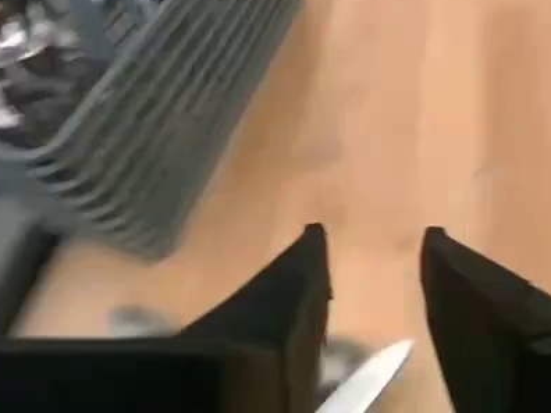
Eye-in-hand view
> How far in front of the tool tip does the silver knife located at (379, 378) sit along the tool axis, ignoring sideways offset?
Looks like 7.1 centimeters.
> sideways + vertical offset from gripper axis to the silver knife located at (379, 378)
It's 0.8 centimeters to the right and 11.3 centimeters down in the gripper's frame.
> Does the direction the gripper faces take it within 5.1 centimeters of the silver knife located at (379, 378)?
No
